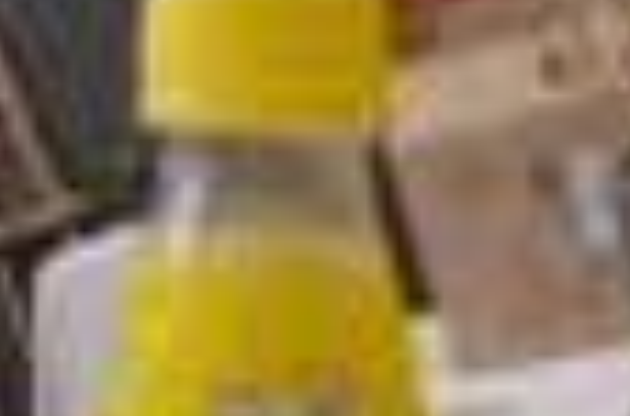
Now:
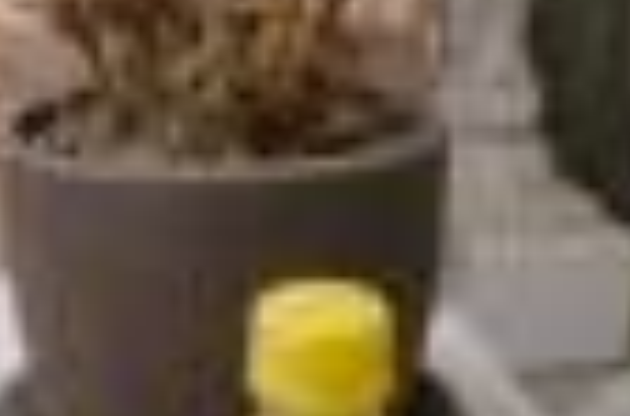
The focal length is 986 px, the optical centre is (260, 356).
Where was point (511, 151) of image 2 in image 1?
out of view
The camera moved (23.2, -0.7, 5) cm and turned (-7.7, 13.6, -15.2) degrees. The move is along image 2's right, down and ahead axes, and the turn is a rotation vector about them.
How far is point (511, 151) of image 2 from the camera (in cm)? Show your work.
In image 1: out of view, so can't triangulate
Depth ~ 217.3 cm
